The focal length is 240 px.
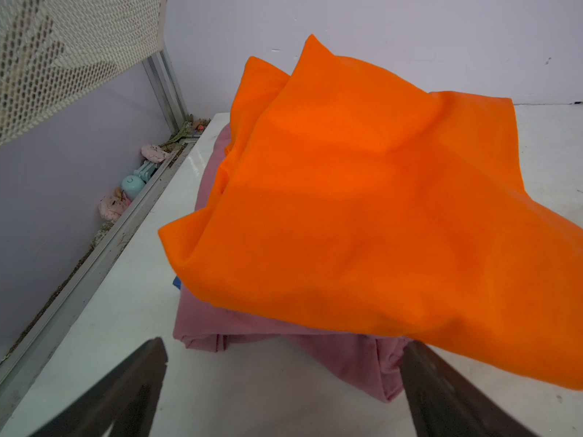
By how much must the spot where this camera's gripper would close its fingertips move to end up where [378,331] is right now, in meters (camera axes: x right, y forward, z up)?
(0.036, 0.004, 0.006)

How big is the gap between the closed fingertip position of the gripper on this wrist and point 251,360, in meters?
0.09

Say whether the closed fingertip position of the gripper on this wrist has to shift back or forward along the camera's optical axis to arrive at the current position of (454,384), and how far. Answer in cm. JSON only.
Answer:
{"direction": "back", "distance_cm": 2.5}

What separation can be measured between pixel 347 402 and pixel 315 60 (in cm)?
19.7

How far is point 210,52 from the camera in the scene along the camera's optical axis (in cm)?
37.0

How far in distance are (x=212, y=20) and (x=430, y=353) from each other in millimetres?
429

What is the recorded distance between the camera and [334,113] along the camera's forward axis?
14.6 centimetres

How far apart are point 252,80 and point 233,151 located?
64mm

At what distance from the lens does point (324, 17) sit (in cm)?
31.9

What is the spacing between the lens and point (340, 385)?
0.510 feet

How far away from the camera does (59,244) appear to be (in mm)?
268

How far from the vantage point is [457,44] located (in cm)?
31.7

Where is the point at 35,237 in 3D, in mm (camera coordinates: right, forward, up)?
(-261, 244, -19)

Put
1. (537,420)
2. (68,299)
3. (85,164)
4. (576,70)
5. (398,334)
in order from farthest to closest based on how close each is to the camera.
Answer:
(576,70) → (85,164) → (68,299) → (537,420) → (398,334)

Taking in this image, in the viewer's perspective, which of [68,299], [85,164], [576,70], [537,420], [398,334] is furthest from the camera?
[576,70]

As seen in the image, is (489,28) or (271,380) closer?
(271,380)

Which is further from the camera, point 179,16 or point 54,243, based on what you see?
point 179,16

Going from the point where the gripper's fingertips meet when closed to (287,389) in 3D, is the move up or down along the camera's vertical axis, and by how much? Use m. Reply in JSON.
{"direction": "down", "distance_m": 0.052}

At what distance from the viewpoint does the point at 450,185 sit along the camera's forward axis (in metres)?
0.13

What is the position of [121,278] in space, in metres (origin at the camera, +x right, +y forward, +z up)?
(-0.157, 0.223, -0.052)

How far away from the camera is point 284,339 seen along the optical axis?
17.6cm

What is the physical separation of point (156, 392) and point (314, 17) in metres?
0.39

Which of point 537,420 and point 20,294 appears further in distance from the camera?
point 20,294

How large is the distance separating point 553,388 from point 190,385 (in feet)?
0.72

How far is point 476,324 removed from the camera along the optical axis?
9.5 cm

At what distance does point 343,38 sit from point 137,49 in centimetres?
25.9

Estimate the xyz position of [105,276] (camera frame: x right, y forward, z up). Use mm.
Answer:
(-188, 244, -55)
